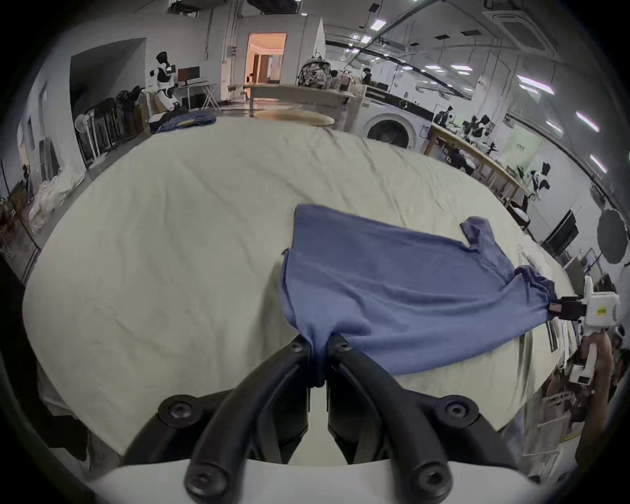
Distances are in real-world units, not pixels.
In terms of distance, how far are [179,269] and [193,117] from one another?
826mm

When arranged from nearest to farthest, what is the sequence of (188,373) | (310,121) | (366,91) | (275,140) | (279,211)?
(188,373), (279,211), (275,140), (366,91), (310,121)

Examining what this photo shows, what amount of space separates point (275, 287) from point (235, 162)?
0.349 meters

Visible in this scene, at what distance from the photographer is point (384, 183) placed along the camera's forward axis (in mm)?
471

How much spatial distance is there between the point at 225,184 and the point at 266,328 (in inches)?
11.57

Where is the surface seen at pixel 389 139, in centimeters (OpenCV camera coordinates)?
(59.3, -90.4, 124.8)

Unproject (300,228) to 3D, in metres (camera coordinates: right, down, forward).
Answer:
(-0.023, -0.037, 0.283)

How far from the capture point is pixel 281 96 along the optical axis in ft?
3.616

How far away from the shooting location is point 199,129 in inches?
21.74

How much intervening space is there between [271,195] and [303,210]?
78 millimetres

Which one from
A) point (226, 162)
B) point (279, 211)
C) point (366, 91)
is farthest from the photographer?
point (366, 91)

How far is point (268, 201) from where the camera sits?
12.98 inches

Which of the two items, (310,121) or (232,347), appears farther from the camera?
(310,121)

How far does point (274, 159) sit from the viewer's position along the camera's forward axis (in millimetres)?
440

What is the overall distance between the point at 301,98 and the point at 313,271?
1.485 m

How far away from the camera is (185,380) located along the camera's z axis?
140mm

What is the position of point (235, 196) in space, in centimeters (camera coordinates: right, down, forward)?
(-15.1, -10.6, 32.2)

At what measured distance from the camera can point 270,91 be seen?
103.6 centimetres

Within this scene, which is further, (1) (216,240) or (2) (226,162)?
(2) (226,162)

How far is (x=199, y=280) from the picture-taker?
0.699 ft

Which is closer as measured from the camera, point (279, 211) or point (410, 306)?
point (410, 306)

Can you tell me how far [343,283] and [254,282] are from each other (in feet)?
0.372

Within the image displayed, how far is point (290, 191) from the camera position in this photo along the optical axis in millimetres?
360
